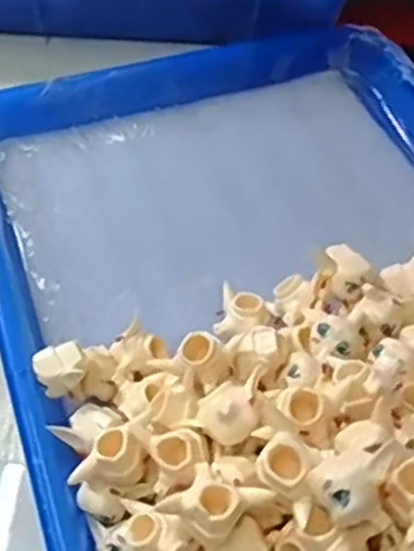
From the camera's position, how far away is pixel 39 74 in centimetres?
44.8

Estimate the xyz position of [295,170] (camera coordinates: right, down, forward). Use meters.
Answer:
(0.045, -0.055, 0.409)

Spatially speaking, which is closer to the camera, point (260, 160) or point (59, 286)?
point (59, 286)

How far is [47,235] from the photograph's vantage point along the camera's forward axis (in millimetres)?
368

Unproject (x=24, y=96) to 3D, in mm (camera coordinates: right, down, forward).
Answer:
(-96, -94, 395)

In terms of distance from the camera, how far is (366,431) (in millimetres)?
257

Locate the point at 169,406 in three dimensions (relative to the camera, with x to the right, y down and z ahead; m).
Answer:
(-0.014, 0.048, 0.289)

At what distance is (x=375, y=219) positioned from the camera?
0.393m

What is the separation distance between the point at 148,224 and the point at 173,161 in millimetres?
43

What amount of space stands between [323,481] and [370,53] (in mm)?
283

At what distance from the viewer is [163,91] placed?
42.2cm

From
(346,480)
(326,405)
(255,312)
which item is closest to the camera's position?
(346,480)

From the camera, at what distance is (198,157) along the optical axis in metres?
0.406

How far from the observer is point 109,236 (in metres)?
0.373

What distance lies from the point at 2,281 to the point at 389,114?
0.234 metres

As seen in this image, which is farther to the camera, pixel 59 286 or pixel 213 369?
pixel 59 286

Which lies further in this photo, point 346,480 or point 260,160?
point 260,160

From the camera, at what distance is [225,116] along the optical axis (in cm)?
42.5

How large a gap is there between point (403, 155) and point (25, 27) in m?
0.226

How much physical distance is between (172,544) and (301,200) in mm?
196

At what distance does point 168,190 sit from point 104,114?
0.060 metres

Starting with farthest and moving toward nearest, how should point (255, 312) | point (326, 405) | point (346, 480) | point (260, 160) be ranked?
point (260, 160) > point (255, 312) > point (326, 405) > point (346, 480)

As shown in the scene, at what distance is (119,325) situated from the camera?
1.126 feet
